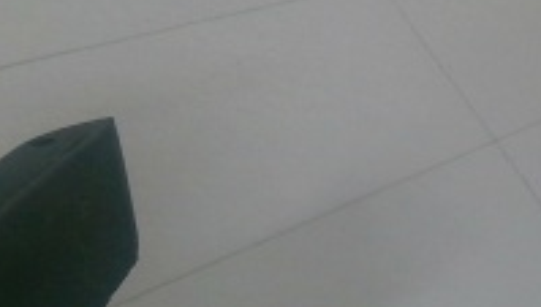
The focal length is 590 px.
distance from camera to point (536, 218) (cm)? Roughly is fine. 21 cm
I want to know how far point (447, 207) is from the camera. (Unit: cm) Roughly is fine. 21 cm
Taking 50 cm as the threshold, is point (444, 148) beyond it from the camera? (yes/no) no
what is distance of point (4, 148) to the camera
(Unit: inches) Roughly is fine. 8 in
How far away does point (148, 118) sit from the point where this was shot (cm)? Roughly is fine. 21 cm
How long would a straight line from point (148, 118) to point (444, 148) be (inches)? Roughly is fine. 4 in
